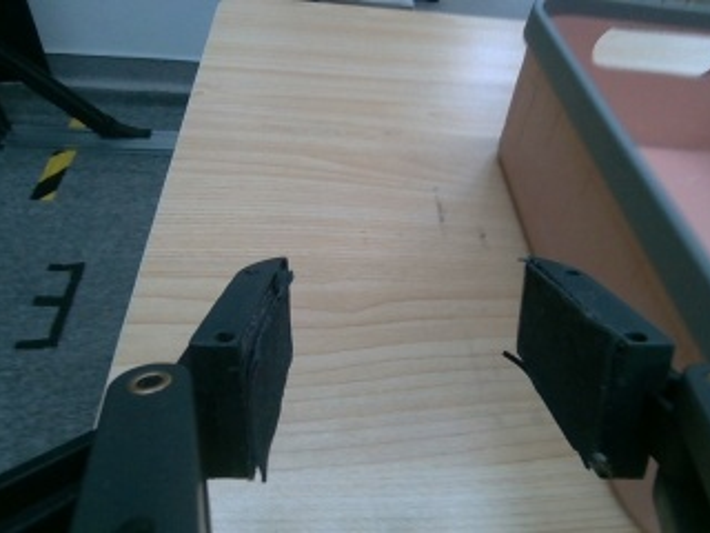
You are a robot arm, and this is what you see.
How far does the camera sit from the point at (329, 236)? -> 9.5 in
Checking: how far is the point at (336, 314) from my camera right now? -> 8.3 in
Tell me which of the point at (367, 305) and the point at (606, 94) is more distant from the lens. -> the point at (606, 94)
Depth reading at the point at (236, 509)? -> 6.1 in
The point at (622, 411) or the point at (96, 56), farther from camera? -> the point at (96, 56)
